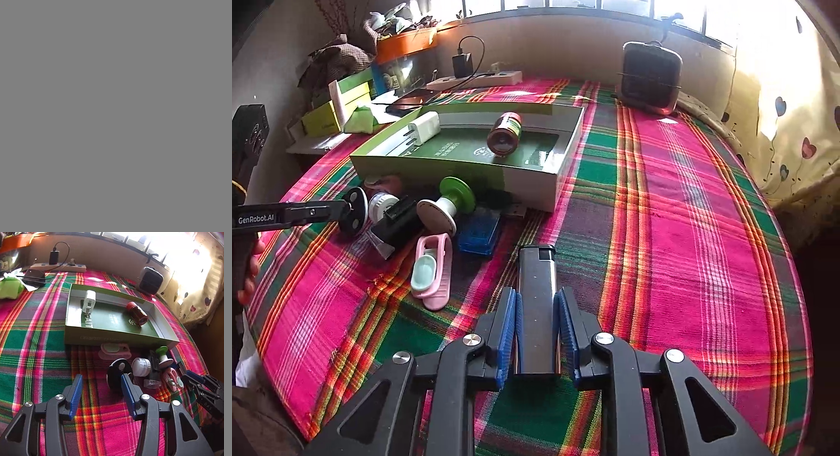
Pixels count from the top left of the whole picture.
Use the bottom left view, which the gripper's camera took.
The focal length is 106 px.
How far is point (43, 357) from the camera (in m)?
0.128
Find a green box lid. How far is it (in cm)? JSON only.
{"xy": [115, 340], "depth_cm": 15.5}
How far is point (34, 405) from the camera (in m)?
0.062
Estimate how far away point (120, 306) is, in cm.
25.9
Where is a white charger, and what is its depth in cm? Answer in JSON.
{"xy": [89, 303], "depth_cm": 18.2}
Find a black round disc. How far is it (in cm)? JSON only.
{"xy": [119, 373], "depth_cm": 12.2}
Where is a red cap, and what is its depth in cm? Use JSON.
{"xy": [130, 305], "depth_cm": 23.2}
